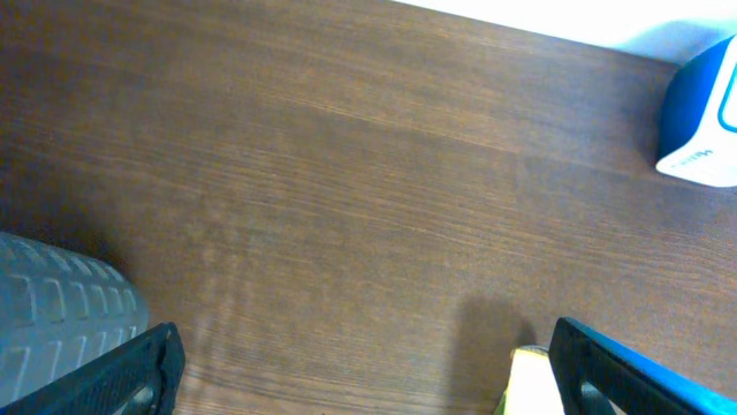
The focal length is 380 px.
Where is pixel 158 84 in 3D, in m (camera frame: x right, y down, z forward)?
(-0.214, -0.125, 0.374)

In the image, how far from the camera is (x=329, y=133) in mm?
377

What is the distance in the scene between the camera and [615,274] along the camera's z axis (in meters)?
0.367

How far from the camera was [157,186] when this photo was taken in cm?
35.1

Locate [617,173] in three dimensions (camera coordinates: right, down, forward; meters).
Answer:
(0.262, -0.037, 0.393)

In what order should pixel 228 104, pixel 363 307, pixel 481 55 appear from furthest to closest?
1. pixel 481 55
2. pixel 228 104
3. pixel 363 307

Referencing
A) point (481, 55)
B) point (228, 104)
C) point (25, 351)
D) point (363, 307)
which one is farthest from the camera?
point (481, 55)

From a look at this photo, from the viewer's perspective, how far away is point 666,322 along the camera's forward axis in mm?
360

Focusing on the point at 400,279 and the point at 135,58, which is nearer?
the point at 400,279

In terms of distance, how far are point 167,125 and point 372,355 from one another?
29.5 cm

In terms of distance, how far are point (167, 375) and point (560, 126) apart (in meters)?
0.421

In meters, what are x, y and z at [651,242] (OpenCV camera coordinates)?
(0.287, 0.035, 0.378)

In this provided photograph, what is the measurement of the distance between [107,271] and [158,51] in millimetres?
230

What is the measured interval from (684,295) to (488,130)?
0.833 ft

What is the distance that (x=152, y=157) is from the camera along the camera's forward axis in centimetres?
35.7

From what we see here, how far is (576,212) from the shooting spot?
37.9cm

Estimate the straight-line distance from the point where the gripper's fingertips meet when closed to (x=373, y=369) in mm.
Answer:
258

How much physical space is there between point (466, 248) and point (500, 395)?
13.5 centimetres

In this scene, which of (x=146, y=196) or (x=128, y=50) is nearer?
(x=146, y=196)

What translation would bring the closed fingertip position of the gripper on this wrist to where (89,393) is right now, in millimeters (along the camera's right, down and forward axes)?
(-48, -2, -31)

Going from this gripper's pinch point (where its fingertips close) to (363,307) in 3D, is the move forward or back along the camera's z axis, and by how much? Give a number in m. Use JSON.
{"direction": "forward", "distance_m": 0.246}

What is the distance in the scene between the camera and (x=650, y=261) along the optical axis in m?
0.373

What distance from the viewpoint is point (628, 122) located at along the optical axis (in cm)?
40.8

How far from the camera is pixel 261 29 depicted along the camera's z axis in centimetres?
39.7

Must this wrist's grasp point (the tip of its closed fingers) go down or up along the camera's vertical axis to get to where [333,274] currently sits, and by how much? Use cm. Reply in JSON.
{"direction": "down", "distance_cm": 2.7}

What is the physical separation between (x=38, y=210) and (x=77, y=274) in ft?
0.503

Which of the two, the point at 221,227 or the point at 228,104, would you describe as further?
the point at 228,104
